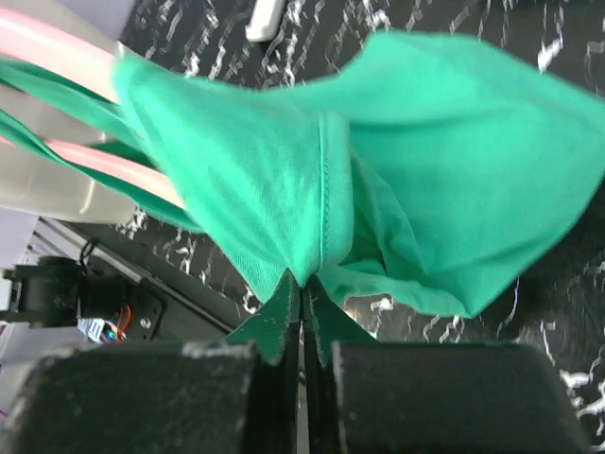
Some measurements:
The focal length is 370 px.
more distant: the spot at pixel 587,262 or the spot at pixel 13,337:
the spot at pixel 13,337
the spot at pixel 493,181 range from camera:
314 mm
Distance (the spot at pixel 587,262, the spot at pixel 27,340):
836 mm
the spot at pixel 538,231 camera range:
295 mm
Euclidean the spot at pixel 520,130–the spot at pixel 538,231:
87 mm
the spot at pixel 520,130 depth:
311 mm
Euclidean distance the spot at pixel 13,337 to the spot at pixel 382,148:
755 mm
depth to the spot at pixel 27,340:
661 mm
